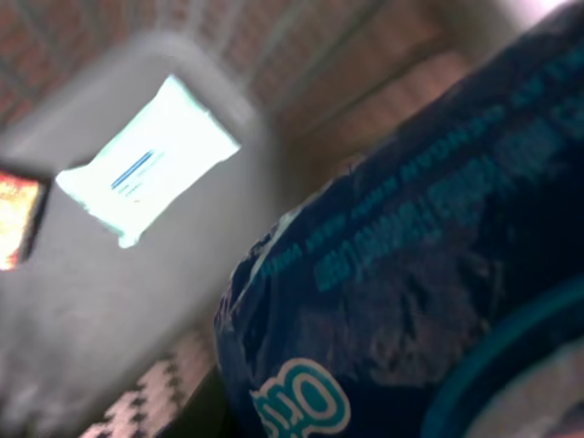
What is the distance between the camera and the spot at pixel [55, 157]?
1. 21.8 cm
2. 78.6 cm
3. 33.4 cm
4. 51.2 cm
3.
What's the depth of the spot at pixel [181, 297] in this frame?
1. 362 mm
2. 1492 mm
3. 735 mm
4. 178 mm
1.
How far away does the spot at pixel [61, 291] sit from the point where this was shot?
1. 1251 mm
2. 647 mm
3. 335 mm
3.
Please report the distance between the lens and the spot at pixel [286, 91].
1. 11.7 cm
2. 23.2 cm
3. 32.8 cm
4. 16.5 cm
3.
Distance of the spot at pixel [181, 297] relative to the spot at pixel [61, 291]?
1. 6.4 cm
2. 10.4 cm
2.
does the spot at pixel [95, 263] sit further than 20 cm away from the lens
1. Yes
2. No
1.
